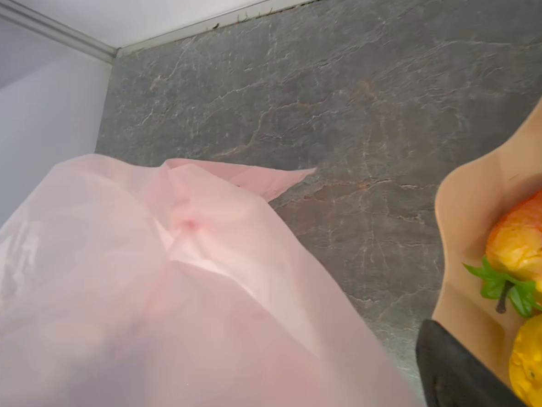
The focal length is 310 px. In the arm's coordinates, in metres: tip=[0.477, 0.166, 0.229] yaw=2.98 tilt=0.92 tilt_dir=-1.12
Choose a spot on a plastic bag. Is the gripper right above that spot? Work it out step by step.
Plastic bag: at (145, 318)
Where the gripper would land: (428, 277)
Gap right in the image ≈ -0.155 m
Gap up in the image ≈ -0.021 m
Image right, in the arm's axes = (cos(yaw), sin(yaw)) = (cos(2.98), sin(2.98)) = (-0.987, 0.161)
Image up, in the arm's axes = (-sin(yaw), cos(yaw)) = (-0.161, -0.987)
Move = gap right × image right + gap up × image up = -0.155 × (-0.987, 0.161) + (-0.021) × (-0.161, -0.987) = (0.156, -0.004) m
Target = tip + move = (0.477, 0.166) + (0.156, -0.004) = (0.633, 0.162) m
Length of the move = √(0.156² + (-0.004)²) = 0.156 m
Lined up (within 0.02 m)? 0.156 ≥ 0.02, so no
